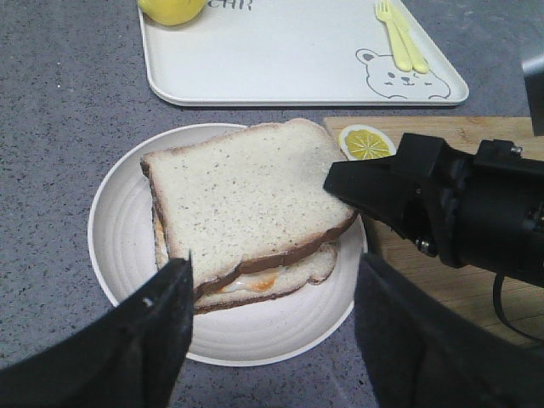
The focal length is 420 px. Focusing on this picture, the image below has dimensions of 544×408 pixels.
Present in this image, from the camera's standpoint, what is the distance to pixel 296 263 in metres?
0.296

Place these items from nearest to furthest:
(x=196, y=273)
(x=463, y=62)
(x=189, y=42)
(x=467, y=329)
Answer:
(x=467, y=329), (x=196, y=273), (x=189, y=42), (x=463, y=62)

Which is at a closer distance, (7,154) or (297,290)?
(297,290)

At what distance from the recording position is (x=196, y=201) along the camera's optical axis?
0.276 m

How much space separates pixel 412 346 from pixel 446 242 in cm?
14.7

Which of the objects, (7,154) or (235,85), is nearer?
(7,154)

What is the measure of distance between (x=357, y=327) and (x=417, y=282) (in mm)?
226

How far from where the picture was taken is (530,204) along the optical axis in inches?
7.69

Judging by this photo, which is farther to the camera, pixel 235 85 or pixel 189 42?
pixel 189 42

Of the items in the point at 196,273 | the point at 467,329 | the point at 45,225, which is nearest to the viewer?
the point at 467,329

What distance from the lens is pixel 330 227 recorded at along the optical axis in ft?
0.890

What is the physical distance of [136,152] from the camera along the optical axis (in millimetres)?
317

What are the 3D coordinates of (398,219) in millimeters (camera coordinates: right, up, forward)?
(69, -19, 230)

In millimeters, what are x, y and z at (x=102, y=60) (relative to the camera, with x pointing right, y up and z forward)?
(-166, 121, 410)

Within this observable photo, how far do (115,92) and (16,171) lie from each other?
115 millimetres

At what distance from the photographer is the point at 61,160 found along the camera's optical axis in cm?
32.9

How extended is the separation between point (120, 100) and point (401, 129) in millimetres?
274

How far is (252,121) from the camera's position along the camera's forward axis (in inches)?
15.99

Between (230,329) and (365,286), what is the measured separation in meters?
0.189

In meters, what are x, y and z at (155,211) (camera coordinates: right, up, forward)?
(-0.081, -0.018, 0.289)

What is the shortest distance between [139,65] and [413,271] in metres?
0.319

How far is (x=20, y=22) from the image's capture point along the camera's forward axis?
1.375 feet

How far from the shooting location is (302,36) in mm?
518
